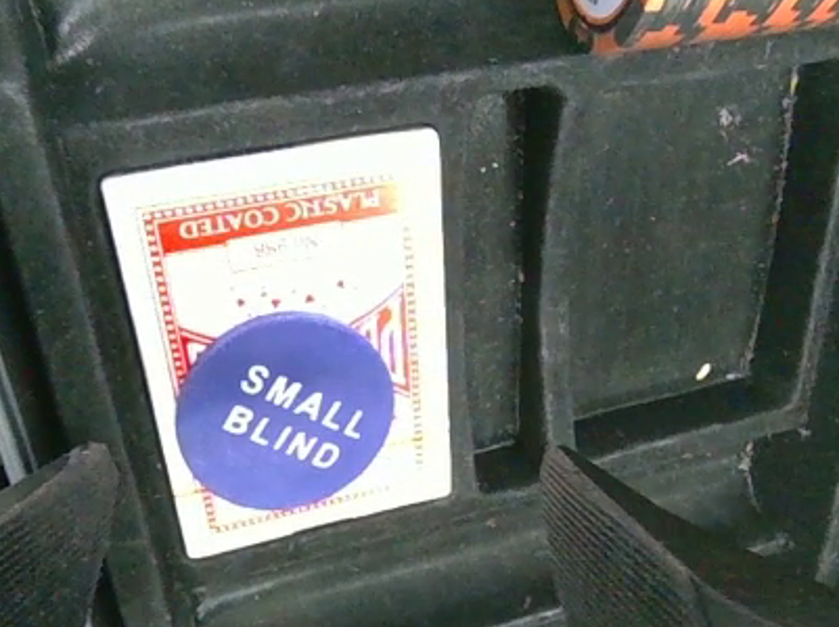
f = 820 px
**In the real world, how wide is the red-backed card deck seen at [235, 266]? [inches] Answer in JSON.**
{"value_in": 2.6}

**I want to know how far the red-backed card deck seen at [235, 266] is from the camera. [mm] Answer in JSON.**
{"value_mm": 161}

